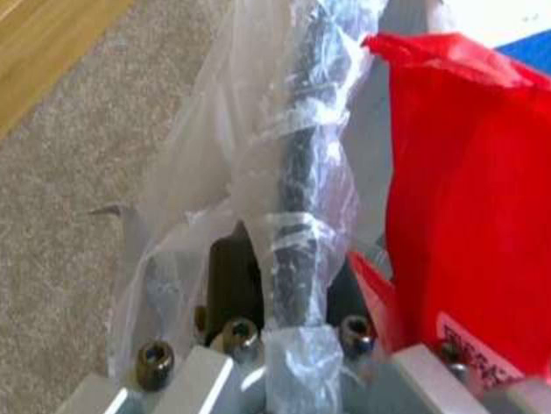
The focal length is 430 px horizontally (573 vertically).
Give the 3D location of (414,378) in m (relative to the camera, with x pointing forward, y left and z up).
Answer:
(0.084, -0.027, -0.025)

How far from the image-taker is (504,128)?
0.099 meters

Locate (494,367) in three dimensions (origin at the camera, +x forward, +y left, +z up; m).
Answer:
(0.110, -0.054, -0.030)

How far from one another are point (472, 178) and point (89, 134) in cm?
32.9

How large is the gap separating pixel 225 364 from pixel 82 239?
0.919ft

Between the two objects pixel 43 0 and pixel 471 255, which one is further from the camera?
pixel 43 0

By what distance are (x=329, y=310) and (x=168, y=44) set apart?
350mm

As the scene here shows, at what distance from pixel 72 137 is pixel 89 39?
0.244 feet

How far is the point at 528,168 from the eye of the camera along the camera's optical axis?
0.097 m

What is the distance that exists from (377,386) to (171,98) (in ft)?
1.123

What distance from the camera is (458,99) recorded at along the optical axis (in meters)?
0.105

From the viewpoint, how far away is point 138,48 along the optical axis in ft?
1.318

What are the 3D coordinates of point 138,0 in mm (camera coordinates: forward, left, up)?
(419, 137, 154)

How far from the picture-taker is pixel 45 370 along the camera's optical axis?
28.8 cm

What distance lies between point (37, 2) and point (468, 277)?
1.028ft

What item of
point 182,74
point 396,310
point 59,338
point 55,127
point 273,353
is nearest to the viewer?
point 273,353

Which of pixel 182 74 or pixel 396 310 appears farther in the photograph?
pixel 182 74

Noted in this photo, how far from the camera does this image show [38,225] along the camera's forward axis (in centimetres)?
31.8

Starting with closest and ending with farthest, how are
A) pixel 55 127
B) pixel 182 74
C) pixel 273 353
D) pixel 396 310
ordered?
pixel 273 353, pixel 396 310, pixel 55 127, pixel 182 74

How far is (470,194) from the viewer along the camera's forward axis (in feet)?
0.349

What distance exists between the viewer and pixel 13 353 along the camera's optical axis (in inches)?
11.19

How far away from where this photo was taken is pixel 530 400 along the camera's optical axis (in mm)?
81

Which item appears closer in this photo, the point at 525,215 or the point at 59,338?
the point at 525,215
